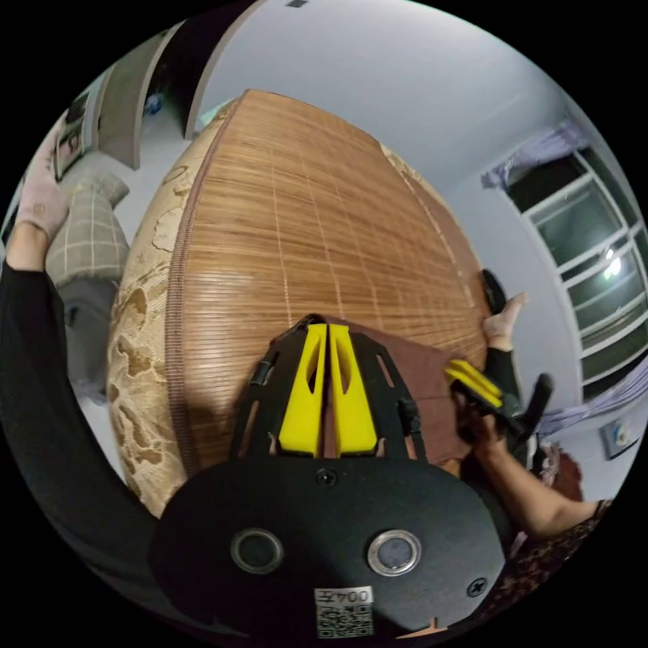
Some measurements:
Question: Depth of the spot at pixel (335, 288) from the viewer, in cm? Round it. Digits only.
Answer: 26

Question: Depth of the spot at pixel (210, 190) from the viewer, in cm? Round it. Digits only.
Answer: 19

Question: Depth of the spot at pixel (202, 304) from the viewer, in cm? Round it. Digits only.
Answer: 16

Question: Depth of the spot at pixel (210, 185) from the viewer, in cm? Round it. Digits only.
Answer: 19

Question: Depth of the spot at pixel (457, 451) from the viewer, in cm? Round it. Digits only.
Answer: 28

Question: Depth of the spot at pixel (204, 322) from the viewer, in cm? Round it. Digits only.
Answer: 16

